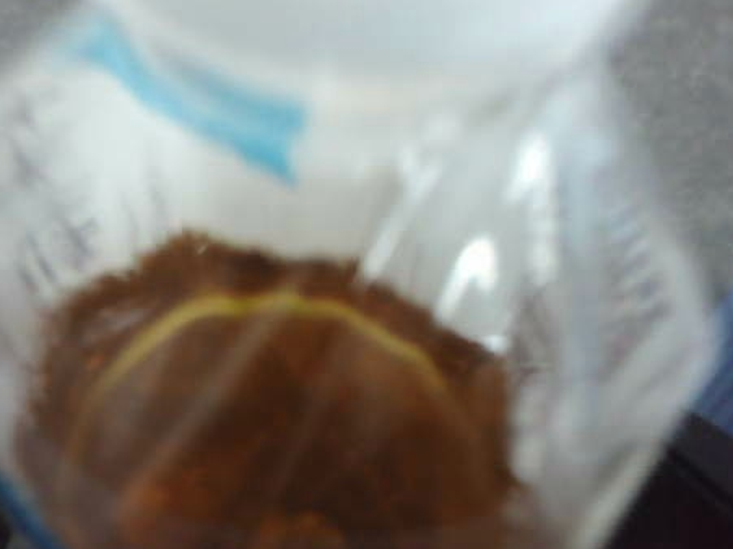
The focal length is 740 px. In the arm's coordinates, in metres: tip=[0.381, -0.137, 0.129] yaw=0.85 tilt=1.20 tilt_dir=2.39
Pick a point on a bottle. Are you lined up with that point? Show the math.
Bottle: pixel (244, 372)
Where the gripper would land if it went straight down: (295, 421)
Offset right in the picture ≈ -0.011 m
Offset up in the picture ≈ 0.020 m
Picture right, in the arm's axes = (cos(yaw), sin(yaw)) = (cos(0.85), sin(0.85)) = (0.660, 0.751)
Picture up, in the arm's axes = (-sin(yaw), cos(yaw)) = (-0.751, 0.660)
Move = offset right × picture right + offset up × picture up = -0.011 × (0.660, 0.751) + 0.020 × (-0.751, 0.660) = (-0.022, 0.005) m
Target = tip + move = (0.381, -0.137) + (-0.022, 0.005) = (0.359, -0.132) m
Length of the move = √((-0.022)² + 0.005²) = 0.023 m
Lined up (within 0.02 m)? 0.023 ≥ 0.02, so no
